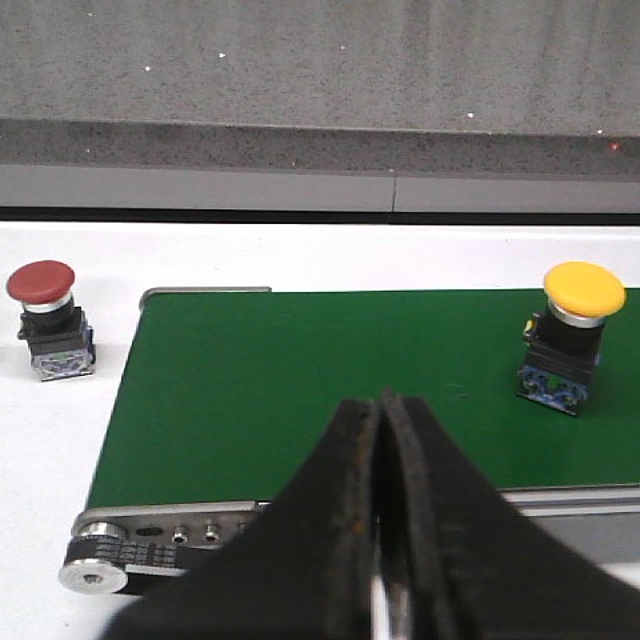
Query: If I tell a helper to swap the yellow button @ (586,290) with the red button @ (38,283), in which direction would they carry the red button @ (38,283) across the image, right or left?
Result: right
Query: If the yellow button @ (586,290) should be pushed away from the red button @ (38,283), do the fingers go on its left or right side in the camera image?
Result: left
